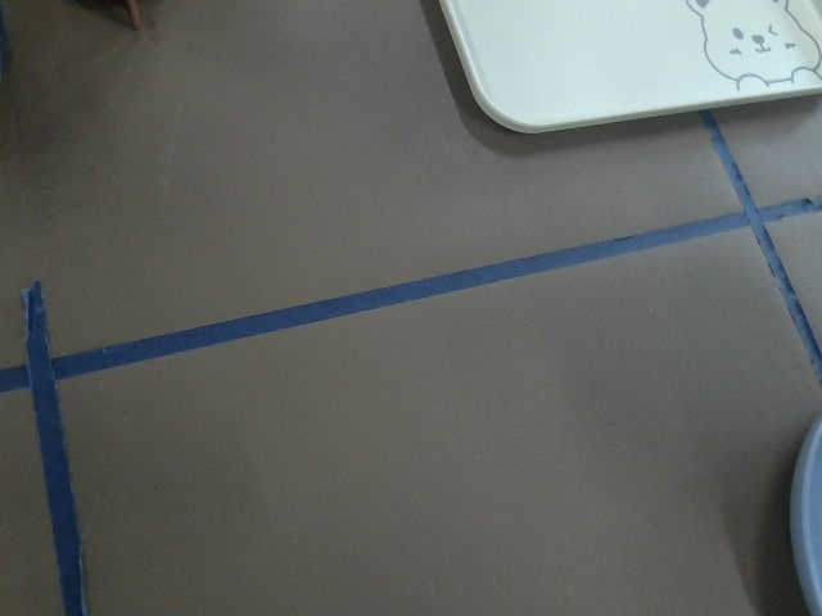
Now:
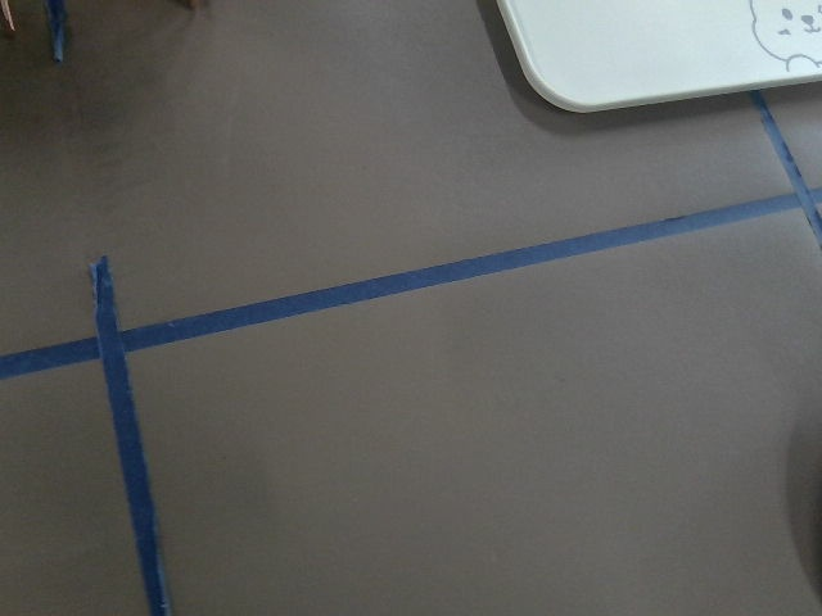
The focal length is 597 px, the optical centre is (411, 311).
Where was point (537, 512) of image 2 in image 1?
out of view
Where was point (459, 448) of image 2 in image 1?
out of view
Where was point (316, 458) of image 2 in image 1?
out of view
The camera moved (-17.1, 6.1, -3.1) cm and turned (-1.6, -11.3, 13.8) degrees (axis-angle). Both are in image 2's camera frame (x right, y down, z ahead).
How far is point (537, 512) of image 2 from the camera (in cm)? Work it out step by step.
Same point in image 1: out of view, so can't triangulate
Estimated depth ≈ 29.4 cm
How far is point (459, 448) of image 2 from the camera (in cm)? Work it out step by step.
Same point in image 1: out of view, so can't triangulate
Estimated depth ≈ 29.7 cm
